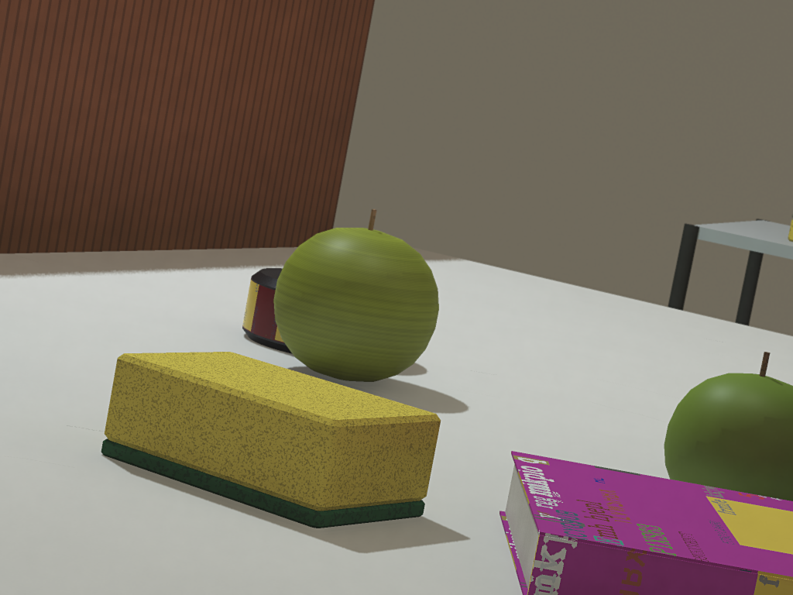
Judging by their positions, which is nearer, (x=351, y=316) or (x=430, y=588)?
(x=430, y=588)

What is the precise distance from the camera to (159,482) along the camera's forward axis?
0.900 m

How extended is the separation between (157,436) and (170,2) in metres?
0.804

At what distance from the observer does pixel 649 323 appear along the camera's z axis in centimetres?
170.4

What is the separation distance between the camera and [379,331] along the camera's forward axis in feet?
3.858

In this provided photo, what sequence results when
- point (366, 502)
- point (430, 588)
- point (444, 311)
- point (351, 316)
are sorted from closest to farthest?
point (430, 588), point (366, 502), point (351, 316), point (444, 311)

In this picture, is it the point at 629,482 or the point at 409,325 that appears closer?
the point at 629,482

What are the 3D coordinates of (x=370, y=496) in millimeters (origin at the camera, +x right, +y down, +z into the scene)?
(-9, 72, 893)

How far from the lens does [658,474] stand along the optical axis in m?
1.112

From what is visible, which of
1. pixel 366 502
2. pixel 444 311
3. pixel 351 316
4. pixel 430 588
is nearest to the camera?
pixel 430 588

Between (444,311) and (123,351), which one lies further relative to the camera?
(444,311)

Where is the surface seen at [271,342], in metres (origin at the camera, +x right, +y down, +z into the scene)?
(-0.064, 0.023, 1.266)

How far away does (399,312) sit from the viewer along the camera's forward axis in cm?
117.8

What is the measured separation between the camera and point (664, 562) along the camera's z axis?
0.815m

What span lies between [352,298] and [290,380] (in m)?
0.241

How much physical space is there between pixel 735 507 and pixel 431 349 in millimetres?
468

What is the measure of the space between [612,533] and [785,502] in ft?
0.473

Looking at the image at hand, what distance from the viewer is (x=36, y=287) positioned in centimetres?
133.2

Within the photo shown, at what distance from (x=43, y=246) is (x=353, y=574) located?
32.43 inches

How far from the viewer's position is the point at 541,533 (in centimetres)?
81.4

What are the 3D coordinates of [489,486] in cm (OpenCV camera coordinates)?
(3.8, 7.7, 101.0)

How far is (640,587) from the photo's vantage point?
0.816 m

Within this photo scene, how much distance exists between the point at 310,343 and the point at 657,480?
0.912 feet
